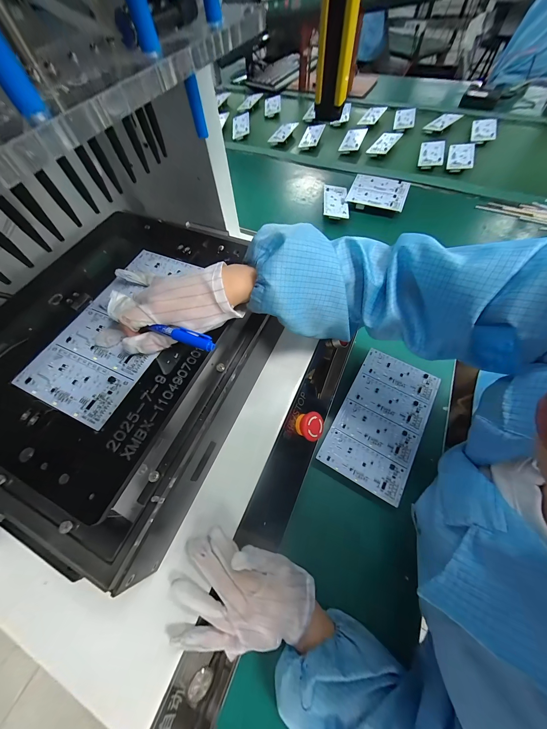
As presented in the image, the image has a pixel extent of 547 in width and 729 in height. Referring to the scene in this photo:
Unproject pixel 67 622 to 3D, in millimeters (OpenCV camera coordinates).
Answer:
(-210, 264, 247)

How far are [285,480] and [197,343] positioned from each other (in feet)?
0.69

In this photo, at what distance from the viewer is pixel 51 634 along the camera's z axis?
9.46 inches

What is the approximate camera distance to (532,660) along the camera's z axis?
0.13m

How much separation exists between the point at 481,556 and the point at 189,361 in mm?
292

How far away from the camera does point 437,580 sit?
18.0 centimetres

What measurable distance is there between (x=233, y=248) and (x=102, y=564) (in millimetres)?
367

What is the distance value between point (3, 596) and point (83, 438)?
0.20 m

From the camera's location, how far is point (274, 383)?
357mm

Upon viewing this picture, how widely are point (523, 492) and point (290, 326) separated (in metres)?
0.24

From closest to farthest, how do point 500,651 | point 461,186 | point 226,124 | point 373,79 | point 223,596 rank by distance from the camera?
point 500,651 < point 223,596 < point 461,186 < point 226,124 < point 373,79

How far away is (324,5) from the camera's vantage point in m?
0.19

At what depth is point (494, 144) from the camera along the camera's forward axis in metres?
0.81

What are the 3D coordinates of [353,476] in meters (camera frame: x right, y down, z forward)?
(0.117, 0.164, 0.354)

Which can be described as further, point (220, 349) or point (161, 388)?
point (220, 349)

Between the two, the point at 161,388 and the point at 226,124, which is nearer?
the point at 161,388

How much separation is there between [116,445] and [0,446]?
10.9 centimetres

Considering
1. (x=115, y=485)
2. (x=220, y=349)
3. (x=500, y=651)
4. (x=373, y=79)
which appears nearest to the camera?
(x=500, y=651)

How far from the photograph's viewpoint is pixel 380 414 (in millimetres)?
396

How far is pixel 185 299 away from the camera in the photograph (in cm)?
23.9

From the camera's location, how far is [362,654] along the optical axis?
9.57 inches

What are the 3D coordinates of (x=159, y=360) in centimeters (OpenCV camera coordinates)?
(-12.5, -0.5, 26.5)

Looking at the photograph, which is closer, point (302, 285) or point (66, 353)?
point (302, 285)
